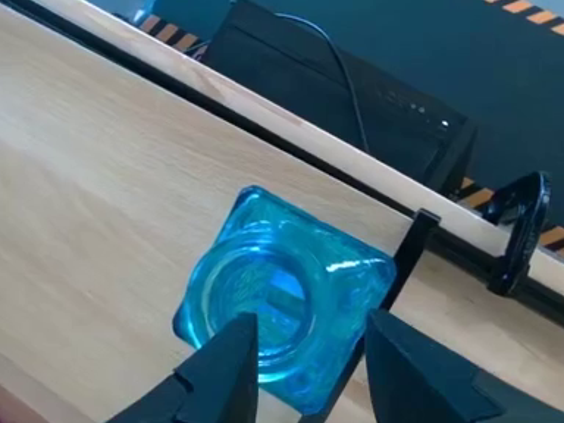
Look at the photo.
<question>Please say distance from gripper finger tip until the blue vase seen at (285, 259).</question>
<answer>60 millimeters away.</answer>
